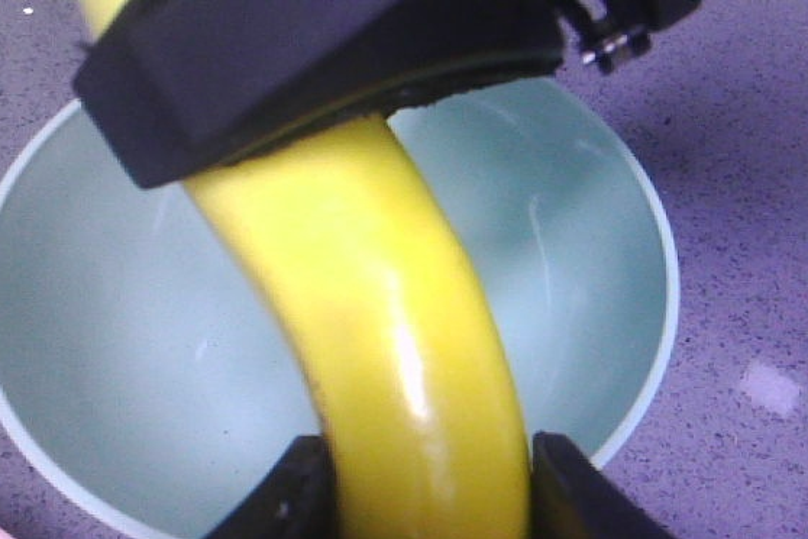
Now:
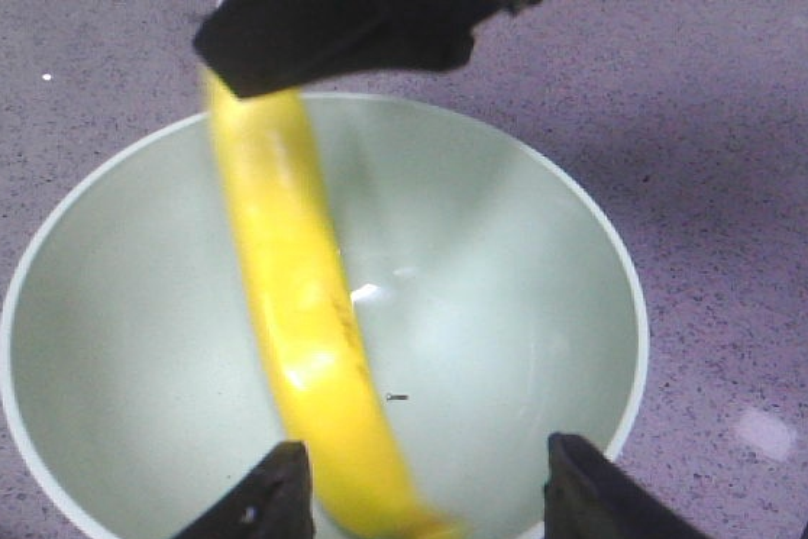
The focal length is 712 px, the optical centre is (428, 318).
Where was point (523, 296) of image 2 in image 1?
[538, 245]
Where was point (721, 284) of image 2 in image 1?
[746, 234]
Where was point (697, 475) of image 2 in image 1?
[718, 435]
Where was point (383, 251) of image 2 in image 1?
hidden
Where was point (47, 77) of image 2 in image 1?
[28, 11]
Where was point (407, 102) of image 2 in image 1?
hidden
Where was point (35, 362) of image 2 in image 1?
[9, 313]
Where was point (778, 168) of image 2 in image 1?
[807, 111]
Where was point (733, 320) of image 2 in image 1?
[758, 272]
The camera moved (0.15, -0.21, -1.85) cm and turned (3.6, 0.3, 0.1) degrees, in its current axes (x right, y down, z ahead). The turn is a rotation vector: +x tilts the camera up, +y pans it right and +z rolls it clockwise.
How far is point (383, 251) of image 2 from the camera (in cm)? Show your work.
Same point in image 1: hidden, so can't triangulate
Depth ≈ 32.8 cm
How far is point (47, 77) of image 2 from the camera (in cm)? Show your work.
Same point in image 1: (28, 11)
Lens distortion: small
Corrected for the turn = (28, 11) rotated by (-3.6, -0.3, -0.1) degrees = (32, 63)
Parallax in x = 32 − 47 = -15 px
Pixels from centre = 32 − 428 = -396 px
Depth = (focal length × move right − pixels from centre × move ahead) ÷ parallax = (712 × 0.15 − (-396) × (-1.85)) ÷ (-15) = (106.8 − 732.6) ÷ (-15) = -625.8 ÷ (-15) = 41.7 cm
